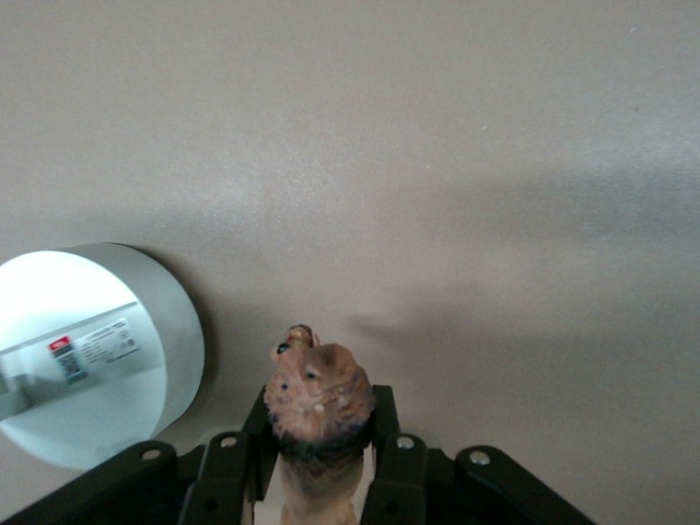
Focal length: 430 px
Length of the straight line joining the surface at (246,400) and the tiny tan-brown lion figurine at (318,408) in m?
=> ~0.140 metres
Is the surface at (54,105) farther from the camera than the tiny tan-brown lion figurine at (318,408)?
=> Yes
Hey, which is nearer the camera, the surface at (473,416) or the surface at (72,475)?
=> The surface at (473,416)
Pick the farther one: the surface at (275,490) or the surface at (426,70).
=> The surface at (275,490)
camera to the surface at (246,400) distance pls
Use m.
=> ~0.237 metres
